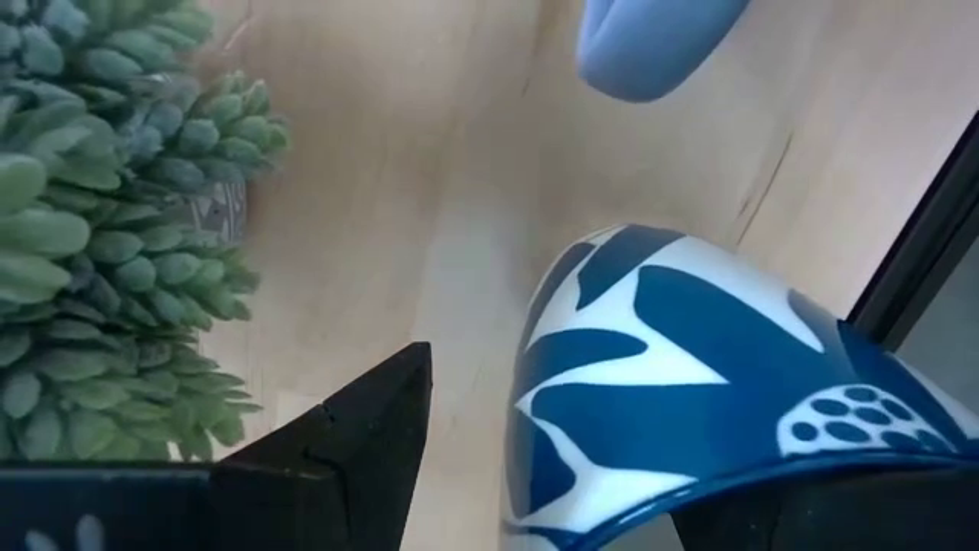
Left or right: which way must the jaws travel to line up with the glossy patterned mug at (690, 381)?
right

